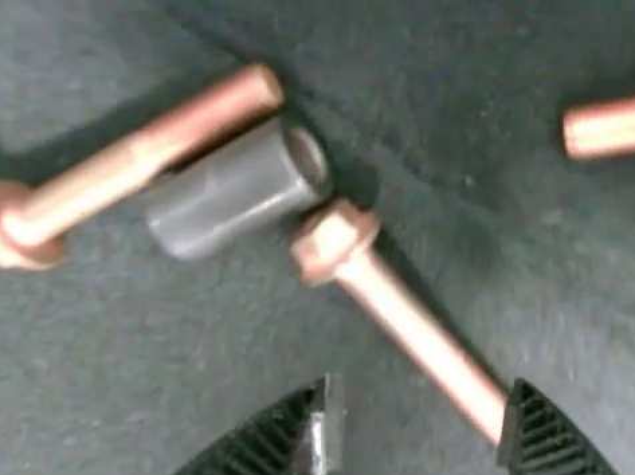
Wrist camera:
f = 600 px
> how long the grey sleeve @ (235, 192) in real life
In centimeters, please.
3.9 centimeters.
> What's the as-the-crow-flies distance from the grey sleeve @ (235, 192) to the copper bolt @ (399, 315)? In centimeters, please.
4.2 centimeters.
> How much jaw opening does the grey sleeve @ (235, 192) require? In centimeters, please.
1.7 centimeters.
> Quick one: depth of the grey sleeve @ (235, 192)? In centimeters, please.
11.9 centimeters.
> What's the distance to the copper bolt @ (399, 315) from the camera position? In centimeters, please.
13.1 centimeters.
